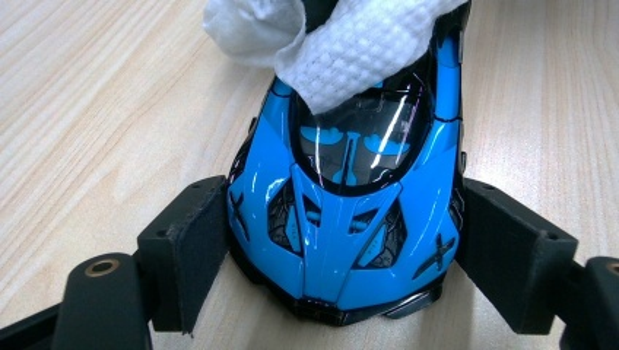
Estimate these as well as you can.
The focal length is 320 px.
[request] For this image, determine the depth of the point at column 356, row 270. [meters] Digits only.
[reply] 0.075
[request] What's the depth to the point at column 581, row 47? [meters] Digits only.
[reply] 0.140
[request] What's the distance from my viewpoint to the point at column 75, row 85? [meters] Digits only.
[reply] 0.147
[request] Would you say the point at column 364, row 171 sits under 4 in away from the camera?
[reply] yes
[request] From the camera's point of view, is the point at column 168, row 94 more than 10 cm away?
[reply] yes
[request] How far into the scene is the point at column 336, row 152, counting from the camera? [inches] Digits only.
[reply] 3.3
